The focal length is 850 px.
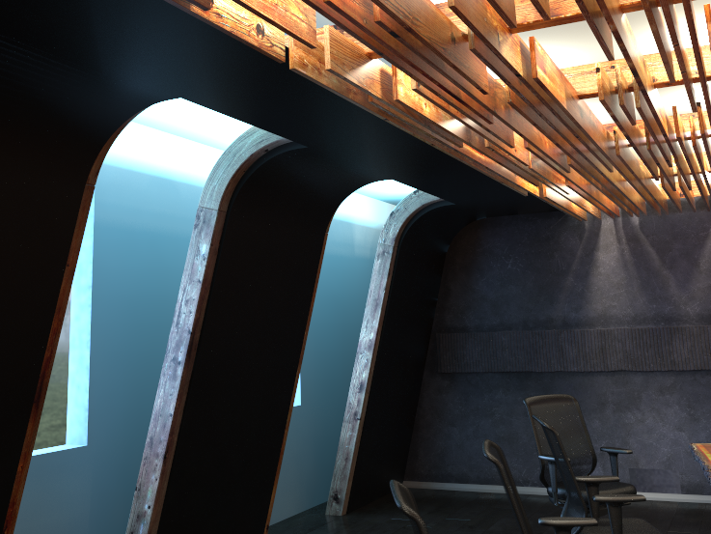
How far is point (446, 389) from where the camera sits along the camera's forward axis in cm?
1033

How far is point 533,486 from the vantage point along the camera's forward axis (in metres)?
9.87

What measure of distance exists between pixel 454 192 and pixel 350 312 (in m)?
3.11

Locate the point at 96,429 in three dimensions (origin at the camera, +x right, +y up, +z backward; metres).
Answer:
(-1.91, -1.18, -6.43)

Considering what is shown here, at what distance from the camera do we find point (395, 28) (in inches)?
125

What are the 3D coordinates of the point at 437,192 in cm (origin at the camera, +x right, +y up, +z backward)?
(77, 70, -796)

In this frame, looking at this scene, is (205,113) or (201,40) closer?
(201,40)

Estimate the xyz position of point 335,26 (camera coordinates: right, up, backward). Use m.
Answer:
(-0.10, 1.18, -4.05)

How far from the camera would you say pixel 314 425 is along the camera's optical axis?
379 inches

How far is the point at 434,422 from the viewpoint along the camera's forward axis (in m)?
10.4

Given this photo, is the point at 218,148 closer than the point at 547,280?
Yes

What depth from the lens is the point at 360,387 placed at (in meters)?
8.98

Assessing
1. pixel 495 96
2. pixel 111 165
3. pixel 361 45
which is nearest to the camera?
pixel 361 45

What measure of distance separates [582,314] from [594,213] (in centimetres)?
120

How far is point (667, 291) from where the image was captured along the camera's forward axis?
937 centimetres

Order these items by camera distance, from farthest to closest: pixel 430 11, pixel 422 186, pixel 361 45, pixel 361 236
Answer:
pixel 361 236 → pixel 422 186 → pixel 361 45 → pixel 430 11

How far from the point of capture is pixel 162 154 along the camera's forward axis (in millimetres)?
7279

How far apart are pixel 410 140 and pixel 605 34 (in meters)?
2.32

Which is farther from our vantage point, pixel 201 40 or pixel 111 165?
pixel 111 165

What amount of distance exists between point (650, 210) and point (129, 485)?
6.11 m

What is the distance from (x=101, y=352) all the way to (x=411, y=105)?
135 inches

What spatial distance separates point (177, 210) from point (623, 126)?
400 centimetres

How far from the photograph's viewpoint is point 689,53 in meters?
4.67
